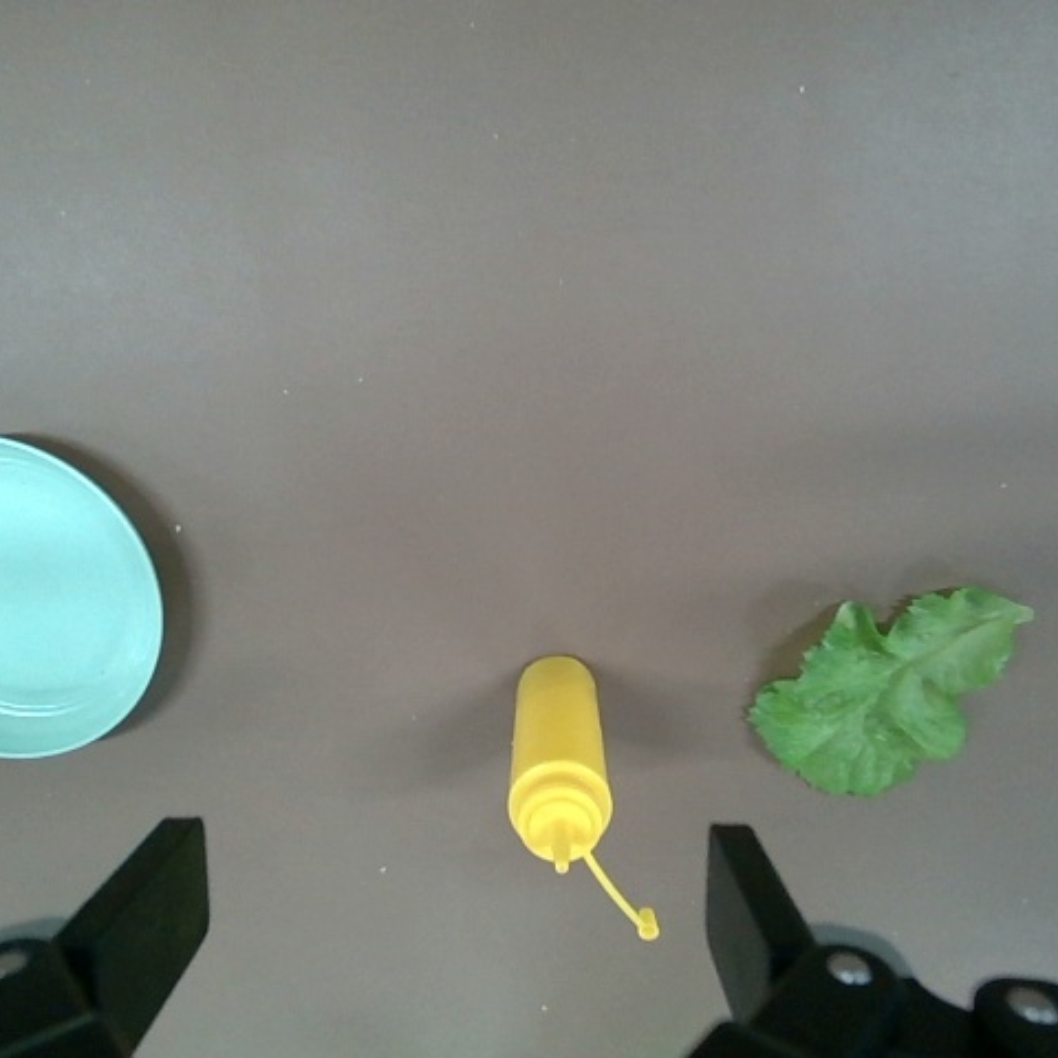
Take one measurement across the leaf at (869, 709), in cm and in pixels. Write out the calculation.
Real span ≈ 15.2 cm
Edge pixels: (805, 778), (983, 591)
Span in the image = √((983 − 805)² + (778 − 591)²) = 258 px
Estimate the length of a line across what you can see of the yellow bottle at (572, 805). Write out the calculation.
Real span ≈ 4.6 cm
Edge pixels: (511, 821), (609, 796)
Span in the image = √((609 − 511)² + (821 − 796)²) = 101 px
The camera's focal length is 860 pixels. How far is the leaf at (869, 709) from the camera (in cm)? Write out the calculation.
Depth = focal length × real span ÷ span in the image = 860 × 15.2 ÷ 258 = 50.7 cm
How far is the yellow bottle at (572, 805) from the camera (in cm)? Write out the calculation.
Depth = focal length × real span ÷ span in the image = 860 × 4.6 ÷ 101 = 39.2 cm
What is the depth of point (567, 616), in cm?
50.8
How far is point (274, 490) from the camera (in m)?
0.493
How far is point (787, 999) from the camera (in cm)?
9.9
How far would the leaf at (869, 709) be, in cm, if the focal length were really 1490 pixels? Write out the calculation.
Depth = focal length × real span ÷ span in the image = 1490 × 15.2 ÷ 258 = 87.8 cm
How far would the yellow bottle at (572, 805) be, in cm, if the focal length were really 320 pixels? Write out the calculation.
Depth = focal length × real span ÷ span in the image = 320 × 4.6 ÷ 101 = 14.6 cm
